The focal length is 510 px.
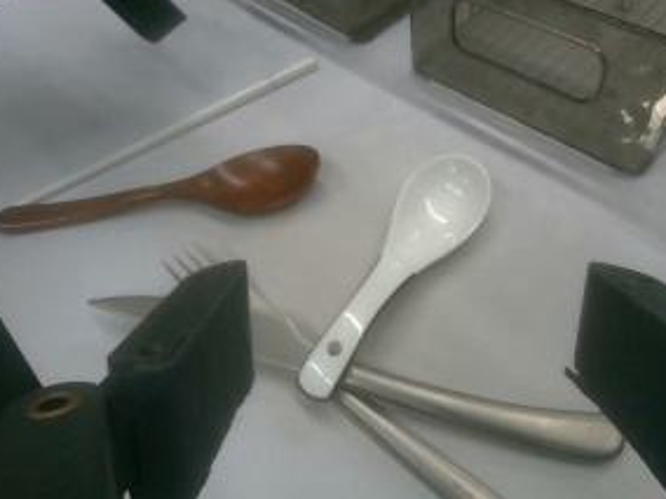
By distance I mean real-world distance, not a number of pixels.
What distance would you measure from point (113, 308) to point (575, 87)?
238mm

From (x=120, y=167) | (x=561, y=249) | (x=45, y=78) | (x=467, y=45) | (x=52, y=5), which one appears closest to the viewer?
(x=561, y=249)

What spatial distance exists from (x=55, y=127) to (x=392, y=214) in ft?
0.773

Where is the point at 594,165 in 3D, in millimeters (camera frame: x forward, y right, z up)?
(257, 136, 44)

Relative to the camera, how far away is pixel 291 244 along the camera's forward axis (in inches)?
10.23

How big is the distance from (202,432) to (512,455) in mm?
153

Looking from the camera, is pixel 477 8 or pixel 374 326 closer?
pixel 374 326

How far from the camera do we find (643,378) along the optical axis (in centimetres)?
7.8

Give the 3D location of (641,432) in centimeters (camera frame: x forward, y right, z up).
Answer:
(7.9, 5.1, -3.0)

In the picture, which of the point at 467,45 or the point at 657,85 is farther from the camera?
the point at 467,45

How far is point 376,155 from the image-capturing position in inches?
11.19

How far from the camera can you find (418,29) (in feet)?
0.942

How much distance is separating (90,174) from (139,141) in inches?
1.35

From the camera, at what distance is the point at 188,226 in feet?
0.908

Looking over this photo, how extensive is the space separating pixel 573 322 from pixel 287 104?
0.208 metres

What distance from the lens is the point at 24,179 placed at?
317 mm

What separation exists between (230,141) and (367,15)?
0.122 m

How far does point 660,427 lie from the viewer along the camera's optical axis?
75mm

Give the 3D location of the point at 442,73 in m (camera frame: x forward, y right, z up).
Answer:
(0.297, 0.065, 0.103)

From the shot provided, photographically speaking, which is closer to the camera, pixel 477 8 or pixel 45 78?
pixel 477 8

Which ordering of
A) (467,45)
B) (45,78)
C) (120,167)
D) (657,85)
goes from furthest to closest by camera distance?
1. (45,78)
2. (120,167)
3. (467,45)
4. (657,85)

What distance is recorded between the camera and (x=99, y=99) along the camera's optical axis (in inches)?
13.73

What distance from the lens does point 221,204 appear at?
26.8cm
